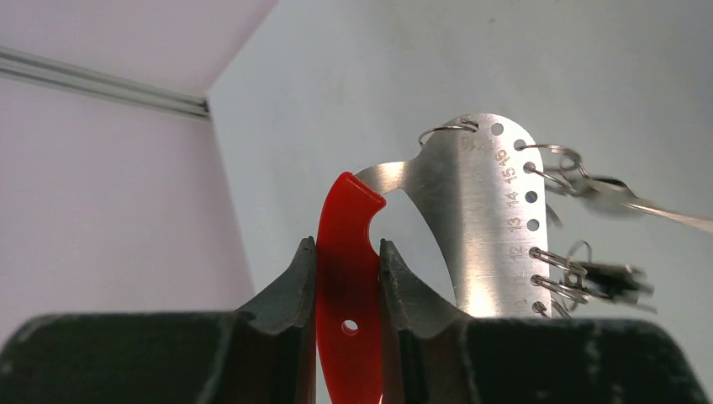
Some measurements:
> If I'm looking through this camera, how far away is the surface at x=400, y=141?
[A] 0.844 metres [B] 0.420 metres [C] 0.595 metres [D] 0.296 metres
B
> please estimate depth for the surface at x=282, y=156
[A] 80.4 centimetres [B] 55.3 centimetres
B
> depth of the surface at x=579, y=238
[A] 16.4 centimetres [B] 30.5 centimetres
B
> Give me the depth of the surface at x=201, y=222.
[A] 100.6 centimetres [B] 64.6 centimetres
B
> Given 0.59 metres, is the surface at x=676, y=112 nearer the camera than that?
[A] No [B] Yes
B
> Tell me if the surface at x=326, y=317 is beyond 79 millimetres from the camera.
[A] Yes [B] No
A
